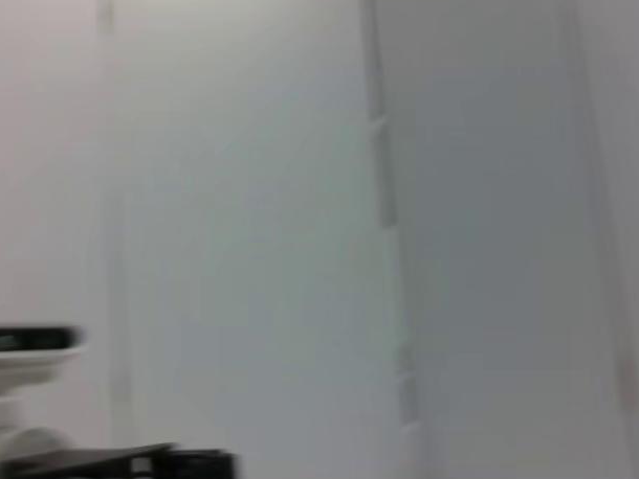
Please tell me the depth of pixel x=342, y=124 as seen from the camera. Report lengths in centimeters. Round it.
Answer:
About 102 centimeters
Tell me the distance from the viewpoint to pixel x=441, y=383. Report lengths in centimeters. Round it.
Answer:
About 88 centimeters
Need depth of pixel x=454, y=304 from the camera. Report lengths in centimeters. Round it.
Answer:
About 85 centimeters
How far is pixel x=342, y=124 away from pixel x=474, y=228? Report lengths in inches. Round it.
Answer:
About 12 inches
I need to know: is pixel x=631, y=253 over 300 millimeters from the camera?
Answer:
Yes
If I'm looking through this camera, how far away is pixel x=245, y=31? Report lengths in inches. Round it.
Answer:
About 37 inches
